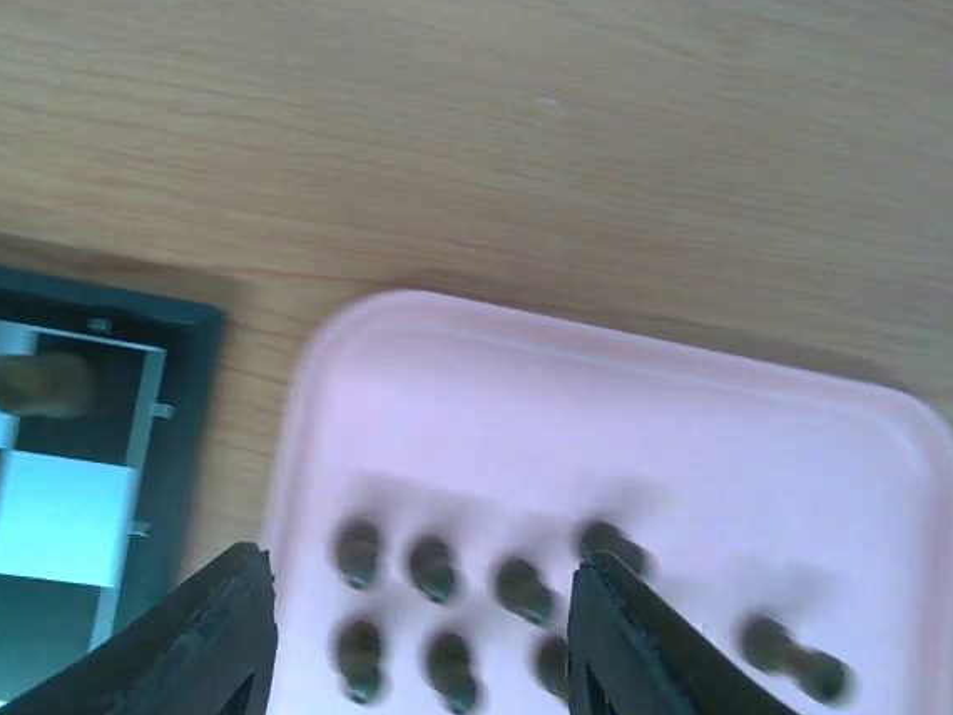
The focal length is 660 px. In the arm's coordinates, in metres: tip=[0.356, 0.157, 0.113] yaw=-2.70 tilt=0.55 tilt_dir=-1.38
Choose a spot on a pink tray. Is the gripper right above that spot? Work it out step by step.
Pink tray: pixel (786, 490)
Where the gripper would land: (380, 493)
Gap right in the image ≈ 0.136 m
Gap up in the image ≈ -0.001 m
Image right, in the arm's axes = (cos(yaw), sin(yaw)) = (cos(-2.70), sin(-2.70)) = (-0.904, -0.427)
Image up, in the arm's axes = (-sin(yaw), cos(yaw)) = (0.427, -0.904)
Move = gap right * image right + gap up * image up = 0.136 * (-0.904, -0.427) + (-0.001) * (0.427, -0.904) = (-0.123, -0.057) m
New position = tip + move = (0.356, 0.157) + (-0.123, -0.057) = (0.233, 0.100) m
Length of the move = sqrt((-0.123)^2 + (-0.057)^2) = 0.136 m
Lined up (within 0.02 m)? 0.136 >= 0.02, so no
